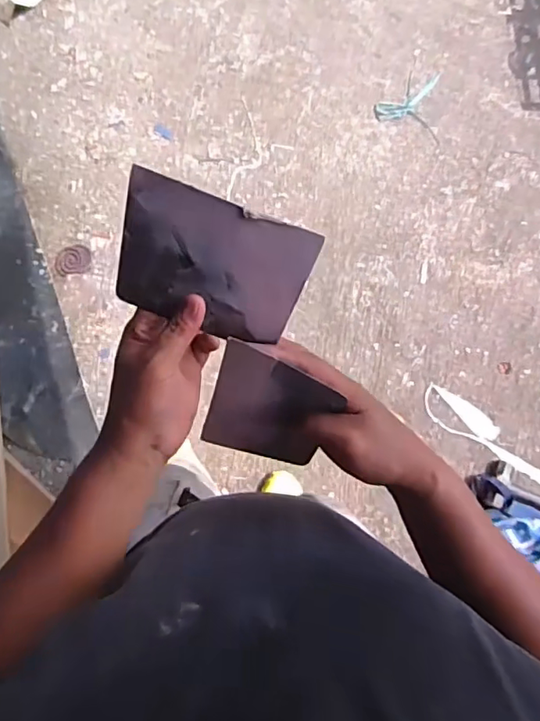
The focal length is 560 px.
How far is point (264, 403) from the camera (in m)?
0.451
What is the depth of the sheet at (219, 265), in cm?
40.6
